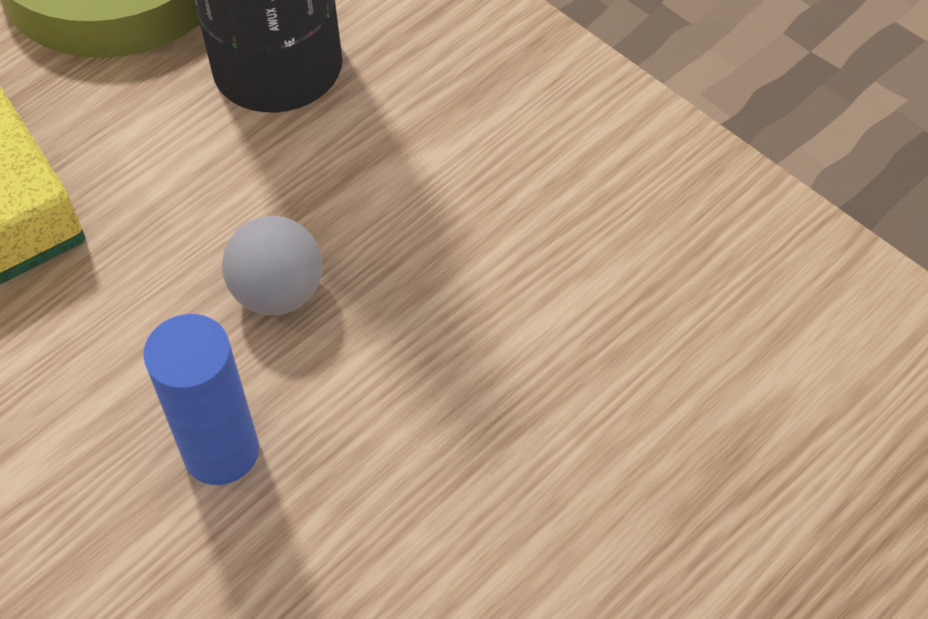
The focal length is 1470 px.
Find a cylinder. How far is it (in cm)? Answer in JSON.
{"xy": [202, 397], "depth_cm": 50.4}
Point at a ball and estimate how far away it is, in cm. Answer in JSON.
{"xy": [272, 265], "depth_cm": 56.9}
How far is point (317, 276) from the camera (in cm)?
58.3
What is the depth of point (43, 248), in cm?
60.8
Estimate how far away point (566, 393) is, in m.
0.578
